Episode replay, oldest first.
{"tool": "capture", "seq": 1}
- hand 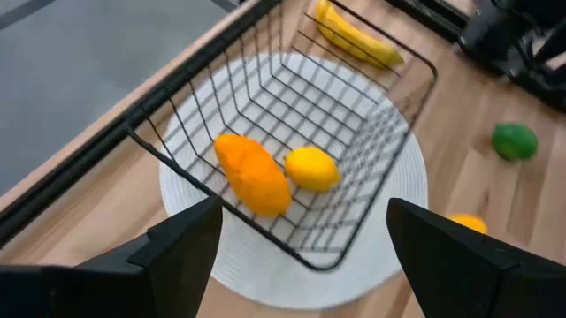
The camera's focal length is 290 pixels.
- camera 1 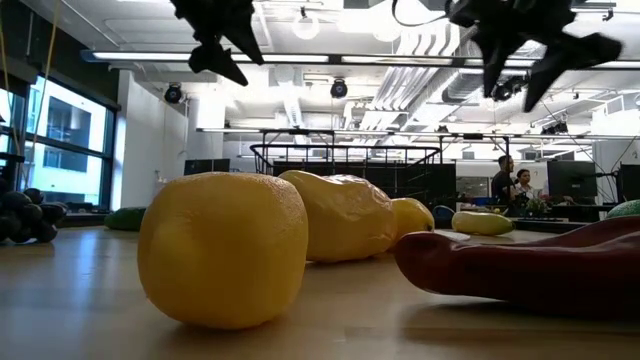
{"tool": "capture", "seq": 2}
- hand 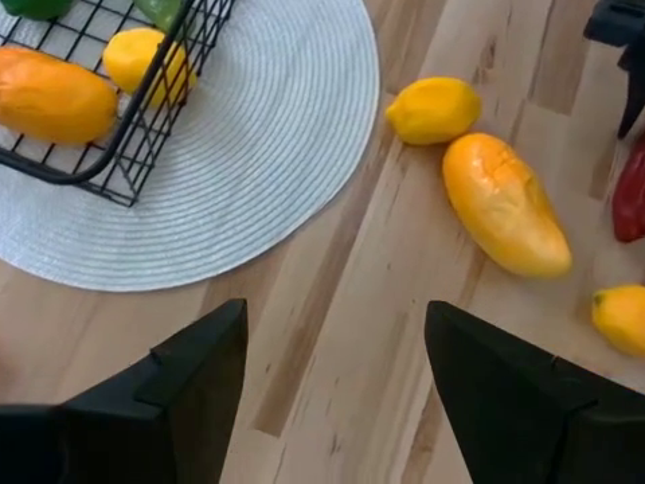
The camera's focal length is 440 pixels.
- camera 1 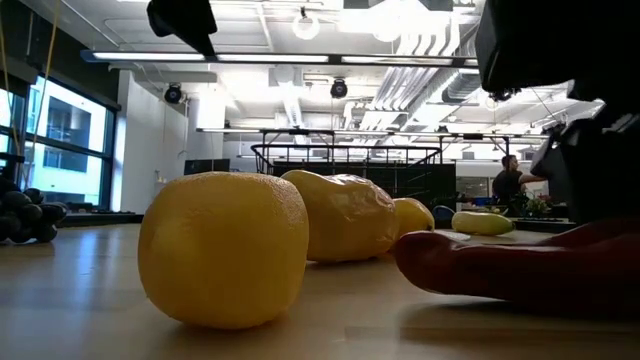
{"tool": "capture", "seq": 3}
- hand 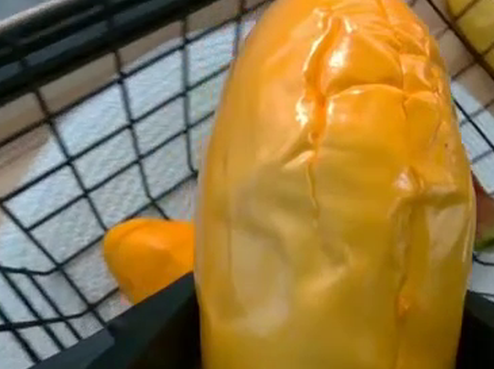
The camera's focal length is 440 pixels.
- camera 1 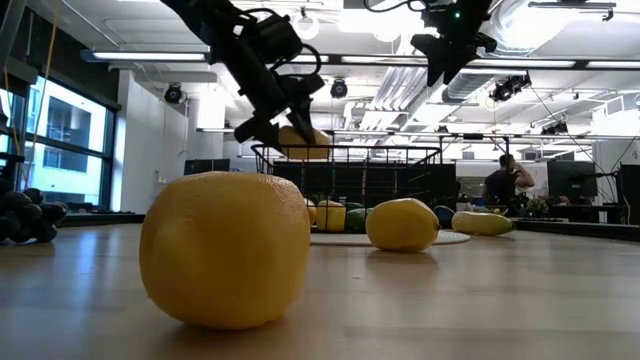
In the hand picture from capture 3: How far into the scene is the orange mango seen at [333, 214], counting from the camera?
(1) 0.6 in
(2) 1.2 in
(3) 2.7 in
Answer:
(3)
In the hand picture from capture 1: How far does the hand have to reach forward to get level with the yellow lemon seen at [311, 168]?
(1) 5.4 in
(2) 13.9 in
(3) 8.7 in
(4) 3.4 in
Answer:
(3)
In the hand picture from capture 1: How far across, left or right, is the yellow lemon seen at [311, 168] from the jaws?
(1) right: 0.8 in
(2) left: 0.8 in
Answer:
(1)
